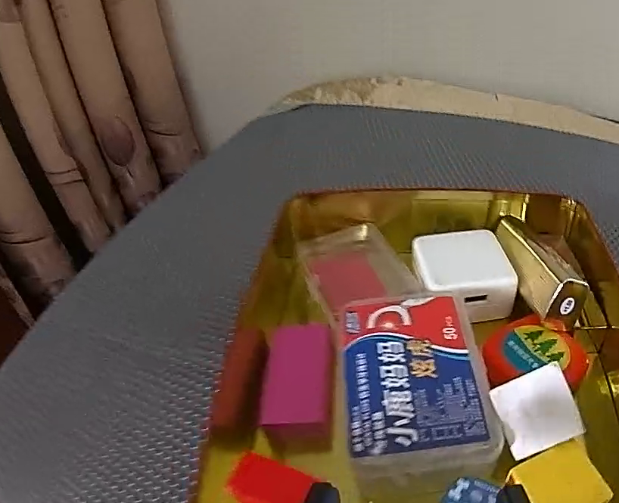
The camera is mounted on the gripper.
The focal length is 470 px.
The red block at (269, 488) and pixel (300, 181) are 32.8 cm apart.
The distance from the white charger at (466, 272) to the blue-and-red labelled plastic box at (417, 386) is 8.3 cm.
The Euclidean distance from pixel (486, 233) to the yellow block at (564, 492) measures 15.9 cm.
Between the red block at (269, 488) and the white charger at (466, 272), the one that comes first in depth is the red block.
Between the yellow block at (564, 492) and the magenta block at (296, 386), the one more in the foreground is the yellow block.
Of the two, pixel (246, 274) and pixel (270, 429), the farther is pixel (246, 274).
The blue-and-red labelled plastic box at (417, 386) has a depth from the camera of 17.6 cm.
